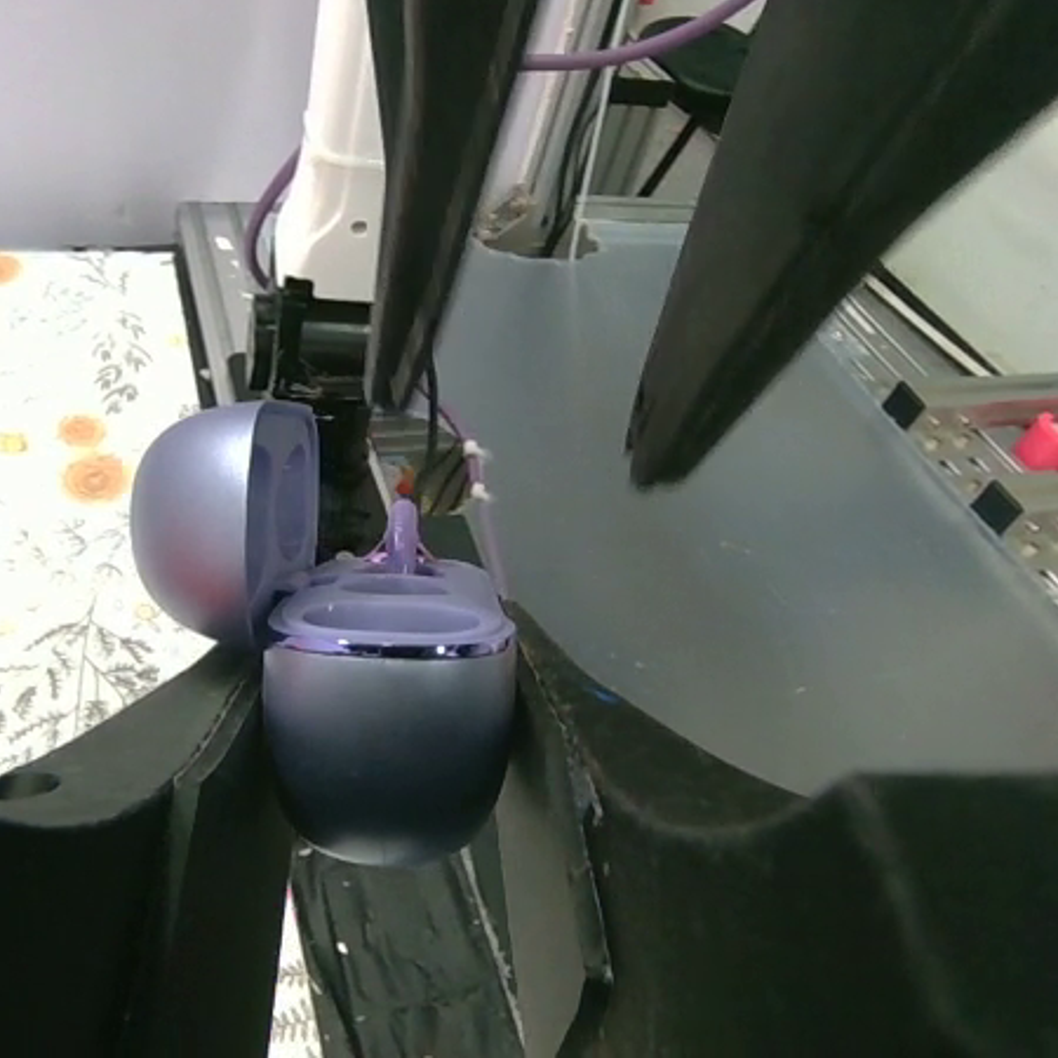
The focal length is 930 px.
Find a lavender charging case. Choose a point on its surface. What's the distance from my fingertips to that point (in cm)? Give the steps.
Where the fingertips would meet: at (396, 614), depth ~ 14.9 cm
Lavender charging case: at (389, 645), depth ~ 9.6 cm
Ahead = object depth - fingertip depth = 9.6 - 14.9 = -5.3 cm
Right of the fingertips ~ 0.0 cm
Down from the fingertips ~ -0.3 cm
Distance = sqrt(ahead**2 + right**2 + down**2) = sqrt((-5.3)**2 + 0.0**2 + (-0.3)**2) = 5.3 cm
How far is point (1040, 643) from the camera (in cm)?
56.1
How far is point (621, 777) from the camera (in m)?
0.077
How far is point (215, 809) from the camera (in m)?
0.083
